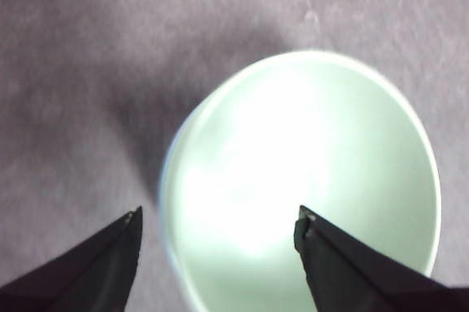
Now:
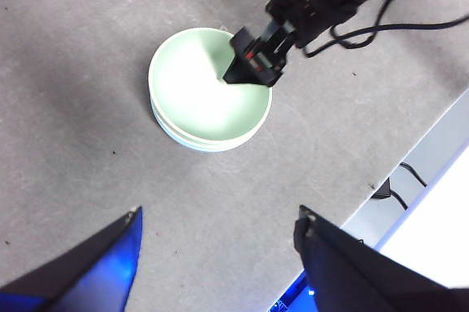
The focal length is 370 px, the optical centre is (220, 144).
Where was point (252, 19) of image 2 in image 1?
[366, 7]
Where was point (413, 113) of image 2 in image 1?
out of view
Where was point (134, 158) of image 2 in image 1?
hidden
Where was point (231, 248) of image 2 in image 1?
out of view
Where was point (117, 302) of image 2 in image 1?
on the gripper
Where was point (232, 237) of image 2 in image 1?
out of view
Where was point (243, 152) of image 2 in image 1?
hidden
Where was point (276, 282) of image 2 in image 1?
out of view
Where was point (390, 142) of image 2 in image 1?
out of view
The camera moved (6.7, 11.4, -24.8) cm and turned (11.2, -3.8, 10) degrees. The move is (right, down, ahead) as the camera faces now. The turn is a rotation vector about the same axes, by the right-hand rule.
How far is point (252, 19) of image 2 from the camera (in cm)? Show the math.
Same point in image 1: (366, 7)
Lens distortion: small
With the camera's turn undone = (366, 7) rotated by (-11.2, 3.8, -10) degrees = (366, 58)
Parallax in x = 366 - 252 = 114 px
Pixels from centre = 366 - 220 = 146 px
Depth = (focal length * move right - pixels from centre * move ahead) / parallax = (370 * 6.7 - 146 * (-24.8)) / 114 = (2479 - (-3620.8)) / 114 = 6099.8 / 114 = 53.5 cm
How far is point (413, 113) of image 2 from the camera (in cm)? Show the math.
Same point in image 1: out of view, so can't triangulate
Estimated depth ~ 52.8 cm
